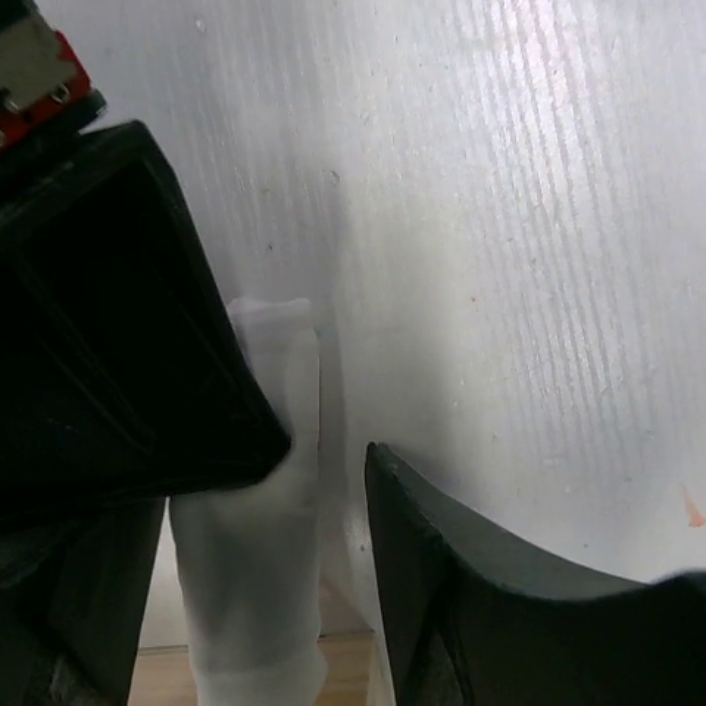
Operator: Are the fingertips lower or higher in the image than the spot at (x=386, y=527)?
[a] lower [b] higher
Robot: b
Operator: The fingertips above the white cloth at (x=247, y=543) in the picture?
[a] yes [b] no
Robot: a
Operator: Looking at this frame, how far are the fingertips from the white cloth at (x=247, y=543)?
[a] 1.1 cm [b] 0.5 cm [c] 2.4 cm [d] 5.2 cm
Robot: c
